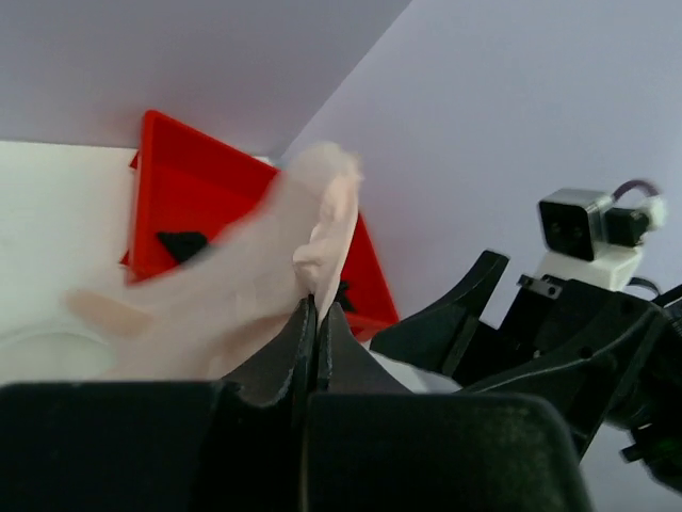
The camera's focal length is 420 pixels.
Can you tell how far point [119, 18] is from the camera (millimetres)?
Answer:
458 mm.
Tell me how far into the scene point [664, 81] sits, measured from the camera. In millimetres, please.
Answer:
566 mm.
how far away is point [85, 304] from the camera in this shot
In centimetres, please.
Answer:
44.2 cm.
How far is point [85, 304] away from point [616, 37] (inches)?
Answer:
30.4 in.
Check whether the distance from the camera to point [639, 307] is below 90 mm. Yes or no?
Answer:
No.
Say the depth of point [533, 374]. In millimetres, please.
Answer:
205 mm.
